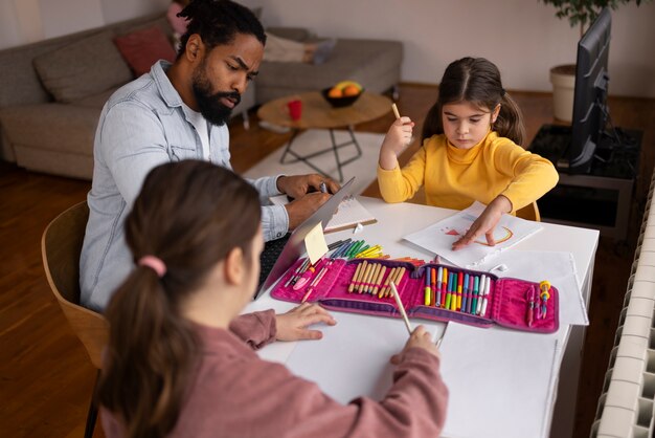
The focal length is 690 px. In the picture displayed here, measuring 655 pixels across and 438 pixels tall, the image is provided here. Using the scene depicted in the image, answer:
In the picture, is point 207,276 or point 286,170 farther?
point 286,170

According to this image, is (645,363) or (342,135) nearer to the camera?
(645,363)

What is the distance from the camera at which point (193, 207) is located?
862 mm

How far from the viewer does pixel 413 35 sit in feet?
18.5

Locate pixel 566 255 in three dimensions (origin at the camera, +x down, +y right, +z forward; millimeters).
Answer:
(82, 546, 1571)

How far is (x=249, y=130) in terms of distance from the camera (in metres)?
4.87

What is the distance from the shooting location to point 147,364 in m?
0.85

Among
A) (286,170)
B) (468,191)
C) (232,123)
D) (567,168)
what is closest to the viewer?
(468,191)

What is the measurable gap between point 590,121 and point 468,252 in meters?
1.45

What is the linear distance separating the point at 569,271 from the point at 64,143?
10.6ft

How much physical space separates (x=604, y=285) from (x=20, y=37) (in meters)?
3.84

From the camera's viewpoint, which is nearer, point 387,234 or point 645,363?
point 645,363

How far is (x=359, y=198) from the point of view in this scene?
1982 millimetres

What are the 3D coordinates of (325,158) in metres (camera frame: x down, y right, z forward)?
(-0.38, -0.01, 4.32)

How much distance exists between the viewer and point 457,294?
55.7 inches

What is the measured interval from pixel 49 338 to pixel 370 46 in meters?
3.65

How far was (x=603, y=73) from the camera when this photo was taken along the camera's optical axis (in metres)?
2.98

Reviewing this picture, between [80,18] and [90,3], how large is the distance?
5.9 inches

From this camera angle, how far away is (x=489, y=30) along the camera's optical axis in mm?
5352

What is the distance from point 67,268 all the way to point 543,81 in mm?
4463

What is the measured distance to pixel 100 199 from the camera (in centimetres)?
166

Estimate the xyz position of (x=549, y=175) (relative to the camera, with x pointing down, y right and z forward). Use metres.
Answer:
(-0.11, 0.59, 1.82)

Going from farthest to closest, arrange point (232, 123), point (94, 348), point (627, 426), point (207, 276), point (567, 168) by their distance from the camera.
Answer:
point (232, 123) → point (567, 168) → point (94, 348) → point (627, 426) → point (207, 276)
